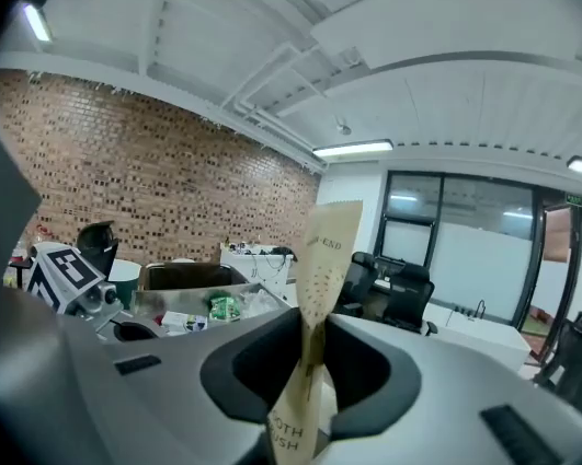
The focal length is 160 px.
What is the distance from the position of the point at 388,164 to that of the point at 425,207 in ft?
3.156

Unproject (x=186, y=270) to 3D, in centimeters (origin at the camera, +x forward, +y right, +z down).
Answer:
(71.8, -49.3, 18.1)

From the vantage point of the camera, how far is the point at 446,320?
1.463 m

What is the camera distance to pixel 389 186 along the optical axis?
259.8 cm

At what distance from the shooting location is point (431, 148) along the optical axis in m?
1.723

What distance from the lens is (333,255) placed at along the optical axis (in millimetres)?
109

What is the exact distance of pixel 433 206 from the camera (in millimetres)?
2020

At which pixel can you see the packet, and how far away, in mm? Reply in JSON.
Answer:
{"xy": [327, 262], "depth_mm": 108}

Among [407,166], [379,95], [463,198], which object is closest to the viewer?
[379,95]

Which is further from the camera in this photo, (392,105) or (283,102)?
(283,102)

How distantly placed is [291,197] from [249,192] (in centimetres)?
82.7

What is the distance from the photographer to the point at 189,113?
1669 mm

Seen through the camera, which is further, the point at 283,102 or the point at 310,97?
the point at 283,102

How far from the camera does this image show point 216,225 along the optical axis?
7.476ft

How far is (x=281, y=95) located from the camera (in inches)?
67.93

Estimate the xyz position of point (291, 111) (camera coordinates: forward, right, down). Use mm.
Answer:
(1747, -33, -1489)

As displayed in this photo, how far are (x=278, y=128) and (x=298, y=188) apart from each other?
3.890ft

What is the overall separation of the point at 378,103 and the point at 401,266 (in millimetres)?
2460
